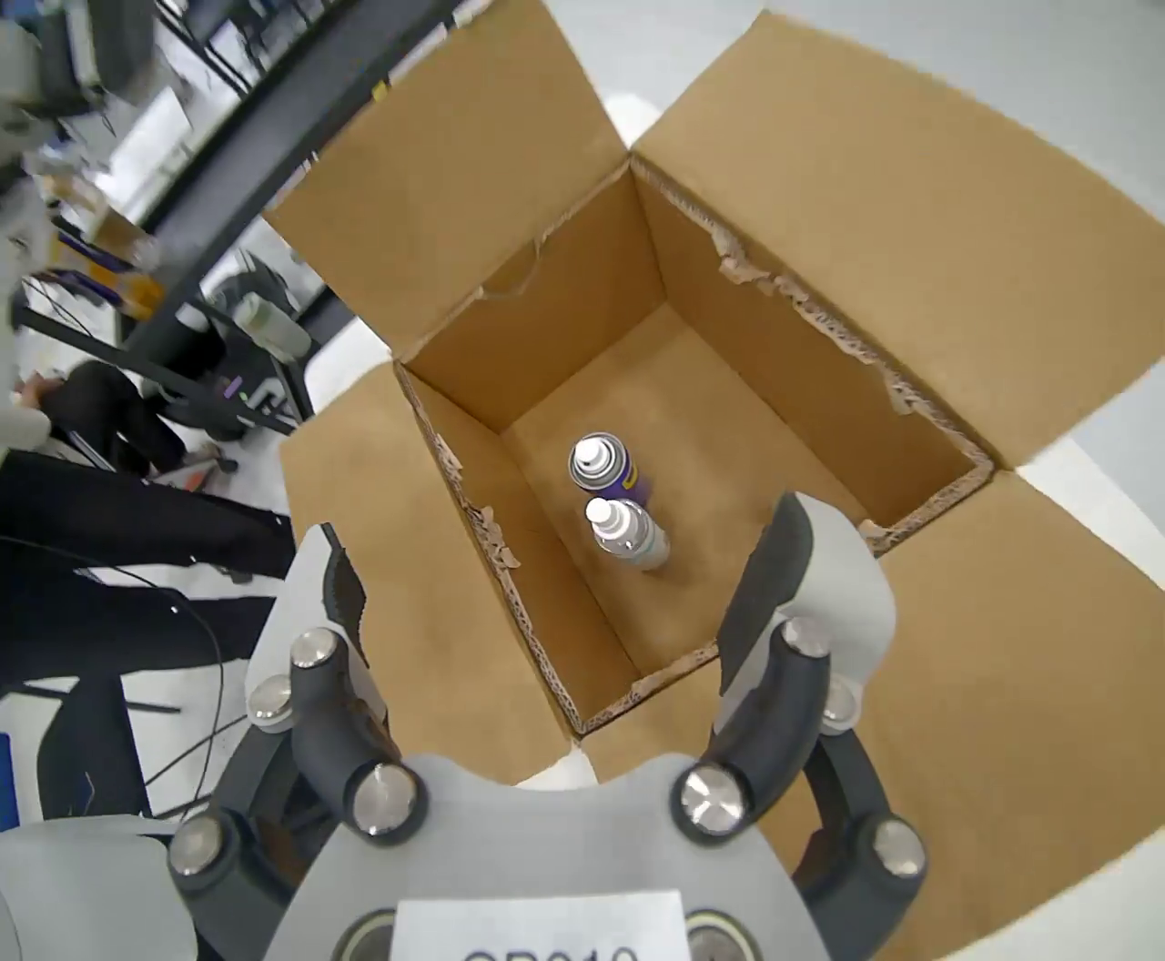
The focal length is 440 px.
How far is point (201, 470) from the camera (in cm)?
127.8
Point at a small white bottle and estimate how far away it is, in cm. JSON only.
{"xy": [624, 529], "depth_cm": 30.0}
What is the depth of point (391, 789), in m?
0.06
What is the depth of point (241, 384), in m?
1.10
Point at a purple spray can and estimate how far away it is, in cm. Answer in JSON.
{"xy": [604, 469], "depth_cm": 31.2}
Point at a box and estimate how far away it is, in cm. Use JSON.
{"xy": [835, 281], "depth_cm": 22.3}
